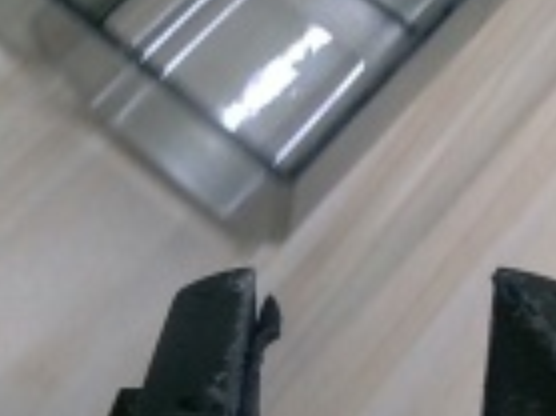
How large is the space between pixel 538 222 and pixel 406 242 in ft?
0.094

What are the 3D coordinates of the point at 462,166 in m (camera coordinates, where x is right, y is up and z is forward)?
(0.039, 0.009, 0.187)

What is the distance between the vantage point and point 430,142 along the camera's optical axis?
0.188 metres

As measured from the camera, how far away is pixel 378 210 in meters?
0.182

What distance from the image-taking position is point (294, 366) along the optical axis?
0.169 meters

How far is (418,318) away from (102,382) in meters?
0.064

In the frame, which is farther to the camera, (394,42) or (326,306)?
(394,42)

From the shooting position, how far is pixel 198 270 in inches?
6.93

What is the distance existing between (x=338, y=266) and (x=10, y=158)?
7.2 centimetres

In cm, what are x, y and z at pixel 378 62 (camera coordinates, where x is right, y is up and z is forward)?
(2.2, 3.2, 19.4)

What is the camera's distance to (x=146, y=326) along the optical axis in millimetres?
171

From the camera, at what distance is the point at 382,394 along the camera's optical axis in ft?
0.550

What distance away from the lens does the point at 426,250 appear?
0.588 ft

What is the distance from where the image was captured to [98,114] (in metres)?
0.186

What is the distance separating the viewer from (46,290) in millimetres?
173

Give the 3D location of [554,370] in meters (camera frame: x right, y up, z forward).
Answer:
(0.027, -0.016, 0.082)

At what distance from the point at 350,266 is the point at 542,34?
0.072 metres

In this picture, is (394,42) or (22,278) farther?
(394,42)

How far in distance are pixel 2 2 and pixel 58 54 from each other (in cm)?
1.5

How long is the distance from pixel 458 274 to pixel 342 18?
0.063m
